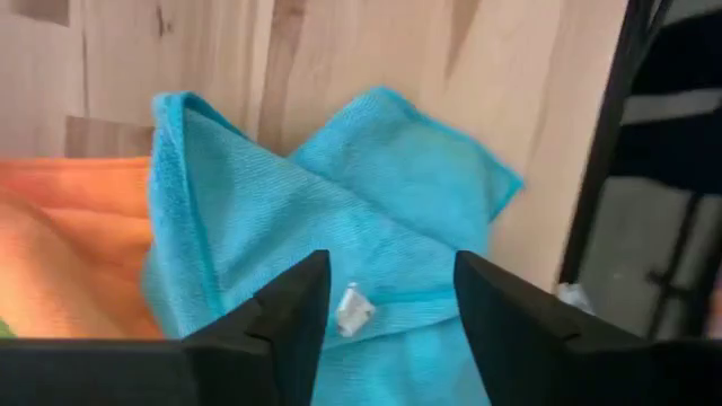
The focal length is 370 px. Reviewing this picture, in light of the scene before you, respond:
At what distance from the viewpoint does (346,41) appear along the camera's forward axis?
8.20 inches

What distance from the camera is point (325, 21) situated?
20.2 cm

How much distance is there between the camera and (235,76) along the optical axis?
0.20 m

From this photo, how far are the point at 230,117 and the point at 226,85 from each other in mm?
17

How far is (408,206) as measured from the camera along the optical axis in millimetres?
207

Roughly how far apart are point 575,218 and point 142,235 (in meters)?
0.30

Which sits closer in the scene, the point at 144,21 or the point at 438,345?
the point at 144,21

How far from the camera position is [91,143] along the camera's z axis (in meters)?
0.18

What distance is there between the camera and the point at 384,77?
219mm

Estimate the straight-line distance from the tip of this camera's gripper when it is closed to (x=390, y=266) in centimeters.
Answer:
8.4

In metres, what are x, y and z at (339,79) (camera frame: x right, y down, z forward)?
(-0.014, -0.073, 0.211)

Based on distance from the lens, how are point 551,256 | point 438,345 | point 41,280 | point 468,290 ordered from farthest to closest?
point 551,256, point 438,345, point 41,280, point 468,290

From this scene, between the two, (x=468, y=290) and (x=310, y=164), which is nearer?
(x=468, y=290)

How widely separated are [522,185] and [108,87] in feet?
0.85

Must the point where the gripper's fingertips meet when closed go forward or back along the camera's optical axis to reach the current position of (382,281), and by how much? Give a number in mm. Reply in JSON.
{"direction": "forward", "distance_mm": 82}

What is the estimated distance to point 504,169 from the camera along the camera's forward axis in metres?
0.25

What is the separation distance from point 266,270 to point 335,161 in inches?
2.60

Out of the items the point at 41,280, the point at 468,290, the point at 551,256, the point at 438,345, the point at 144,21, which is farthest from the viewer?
the point at 551,256

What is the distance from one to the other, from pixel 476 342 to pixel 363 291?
103 millimetres

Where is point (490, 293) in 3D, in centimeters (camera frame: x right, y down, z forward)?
(2.9, 2.0, 8.2)

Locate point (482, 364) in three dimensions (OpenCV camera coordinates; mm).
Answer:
(28, 38, 87)

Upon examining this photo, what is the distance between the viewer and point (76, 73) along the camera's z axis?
0.17 metres

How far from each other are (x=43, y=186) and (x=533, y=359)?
0.22 meters

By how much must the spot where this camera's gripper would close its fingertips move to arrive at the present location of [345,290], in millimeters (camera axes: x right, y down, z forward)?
(-19, 23, 74)

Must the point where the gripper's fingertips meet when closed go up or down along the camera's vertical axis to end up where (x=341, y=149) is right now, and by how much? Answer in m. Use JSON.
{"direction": "up", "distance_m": 0.049}

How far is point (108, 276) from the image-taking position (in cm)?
16.9
